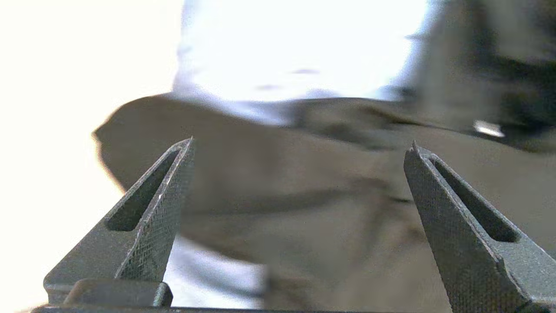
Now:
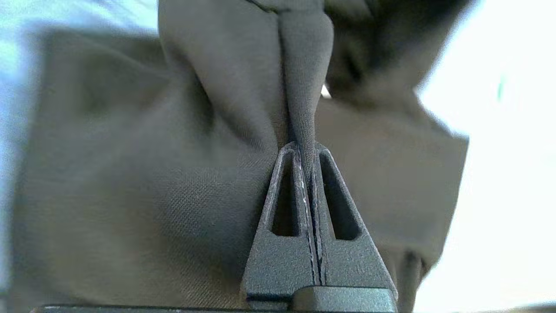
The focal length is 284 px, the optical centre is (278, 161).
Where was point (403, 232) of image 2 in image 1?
out of view
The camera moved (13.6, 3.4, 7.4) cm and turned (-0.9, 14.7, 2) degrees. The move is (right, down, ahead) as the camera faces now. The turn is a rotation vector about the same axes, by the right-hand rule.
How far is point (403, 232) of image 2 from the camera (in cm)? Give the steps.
Same point in image 1: out of view, so can't triangulate
Estimated depth ≈ 36.3 cm
